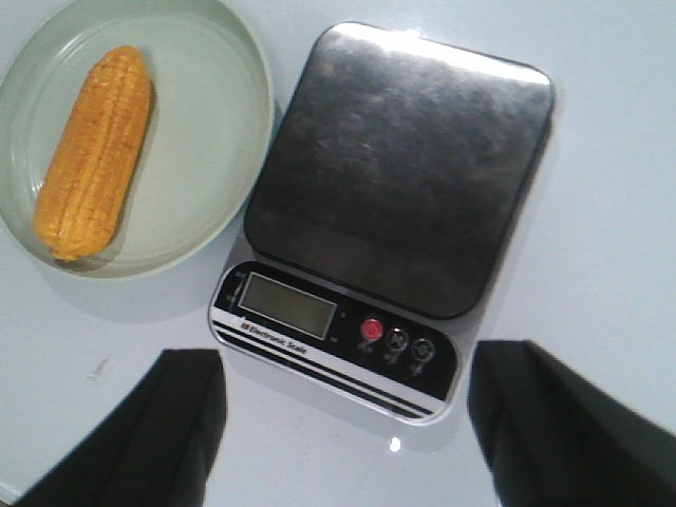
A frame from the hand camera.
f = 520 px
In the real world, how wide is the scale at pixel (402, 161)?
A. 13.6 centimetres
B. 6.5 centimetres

A. 13.6 centimetres

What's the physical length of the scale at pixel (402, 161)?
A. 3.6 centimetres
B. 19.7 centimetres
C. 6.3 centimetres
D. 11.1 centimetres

B. 19.7 centimetres

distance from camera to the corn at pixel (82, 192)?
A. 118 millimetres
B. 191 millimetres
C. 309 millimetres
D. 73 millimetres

C. 309 millimetres

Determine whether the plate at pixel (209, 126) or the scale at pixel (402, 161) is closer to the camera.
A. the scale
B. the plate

A. the scale

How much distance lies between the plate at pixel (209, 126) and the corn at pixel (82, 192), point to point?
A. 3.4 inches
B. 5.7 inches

A. 3.4 inches

